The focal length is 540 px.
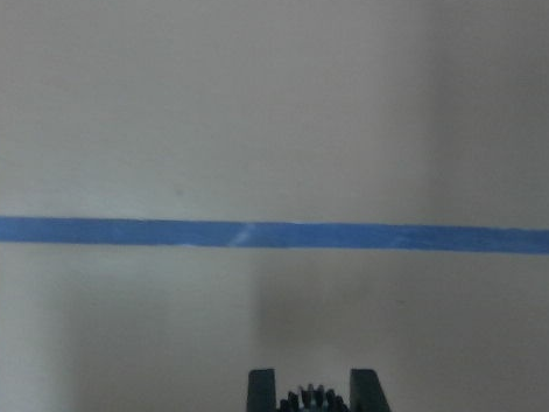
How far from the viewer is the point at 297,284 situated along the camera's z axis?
0.22m

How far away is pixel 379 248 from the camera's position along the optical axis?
222 mm

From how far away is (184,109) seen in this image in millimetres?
217

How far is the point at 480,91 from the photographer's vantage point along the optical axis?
8.59 inches

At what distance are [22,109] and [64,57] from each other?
0.087ft

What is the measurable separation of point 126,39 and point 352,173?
0.10 meters

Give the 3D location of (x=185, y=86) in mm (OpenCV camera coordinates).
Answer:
(-36, -48, 216)

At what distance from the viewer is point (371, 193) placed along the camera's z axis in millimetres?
220

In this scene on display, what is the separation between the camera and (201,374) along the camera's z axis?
22.4 cm

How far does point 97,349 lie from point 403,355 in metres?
0.13

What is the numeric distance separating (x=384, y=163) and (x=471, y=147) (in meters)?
0.04

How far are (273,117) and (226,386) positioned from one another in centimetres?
11.3

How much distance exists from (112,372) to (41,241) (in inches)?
2.43

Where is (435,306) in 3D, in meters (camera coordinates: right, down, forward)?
(0.067, 0.042, 0.224)

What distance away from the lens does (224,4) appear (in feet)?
0.70

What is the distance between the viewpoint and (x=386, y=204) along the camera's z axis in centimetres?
22.1

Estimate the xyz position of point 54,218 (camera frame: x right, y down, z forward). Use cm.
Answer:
(-8.9, 0.5, 21.8)

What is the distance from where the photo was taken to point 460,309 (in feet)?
0.73
